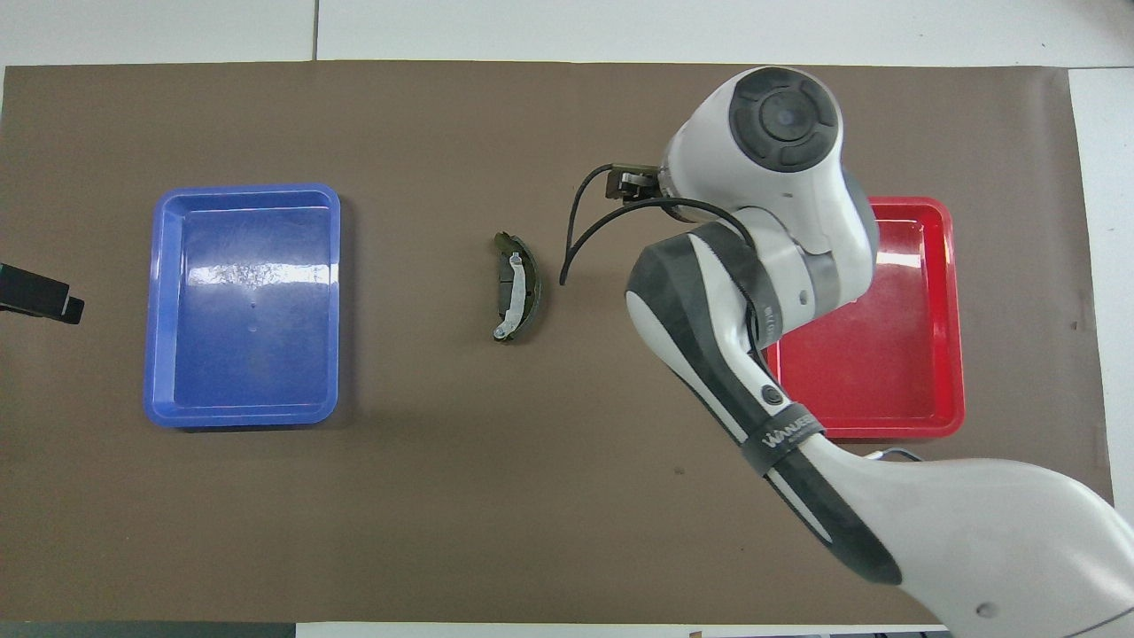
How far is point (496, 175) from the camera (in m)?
0.883
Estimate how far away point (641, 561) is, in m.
0.818
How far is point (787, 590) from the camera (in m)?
0.814
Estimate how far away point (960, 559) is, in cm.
32.3
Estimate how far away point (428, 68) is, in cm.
89.3
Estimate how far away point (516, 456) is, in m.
0.837
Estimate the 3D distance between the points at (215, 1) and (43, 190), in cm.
37.5
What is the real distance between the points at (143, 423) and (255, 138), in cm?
43.0
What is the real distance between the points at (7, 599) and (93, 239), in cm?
49.7
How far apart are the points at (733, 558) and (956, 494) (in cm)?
53.7
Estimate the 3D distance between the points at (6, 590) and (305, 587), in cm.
39.7
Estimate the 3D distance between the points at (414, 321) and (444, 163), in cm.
23.4
